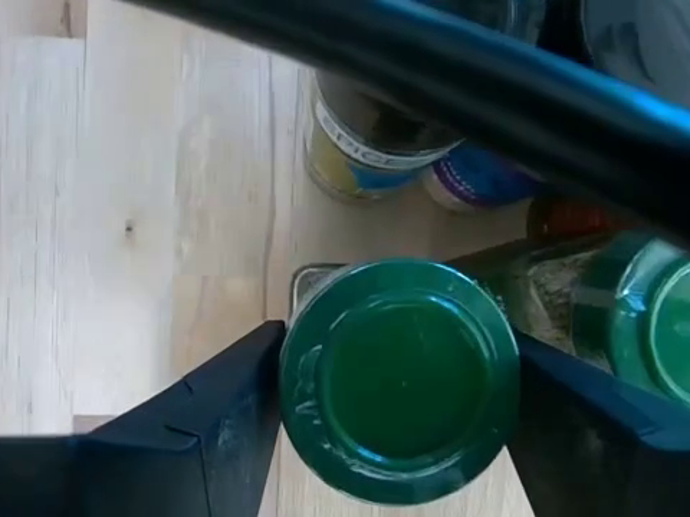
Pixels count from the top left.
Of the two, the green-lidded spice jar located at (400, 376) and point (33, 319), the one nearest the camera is the green-lidded spice jar located at (400, 376).
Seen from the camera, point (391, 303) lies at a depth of 8cm.
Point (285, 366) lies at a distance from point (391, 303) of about 2cm.
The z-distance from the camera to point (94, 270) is 22cm.
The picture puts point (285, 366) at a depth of 8cm.
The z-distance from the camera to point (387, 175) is 16cm.
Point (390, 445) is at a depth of 8cm.
